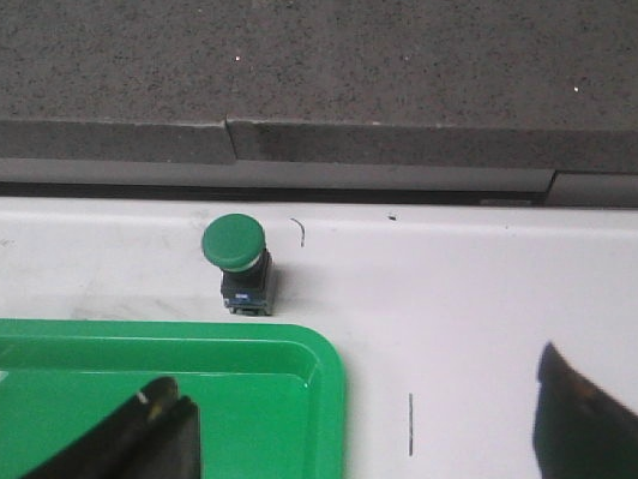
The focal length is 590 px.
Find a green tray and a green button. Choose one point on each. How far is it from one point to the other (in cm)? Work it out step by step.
Green tray: at (264, 382), depth ≈ 38.2 cm
Green button: at (235, 238), depth ≈ 35.3 cm
Gap across the image ≈ 9.3 cm
Depth gap = 38.2 - 35.3 = 2.9 cm
Total distance = √(gap across the image² + depth gap²) = √(9.3² + 2.9²) = 9.7 cm
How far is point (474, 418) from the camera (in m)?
0.369
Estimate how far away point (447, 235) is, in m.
0.441
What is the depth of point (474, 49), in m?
0.408
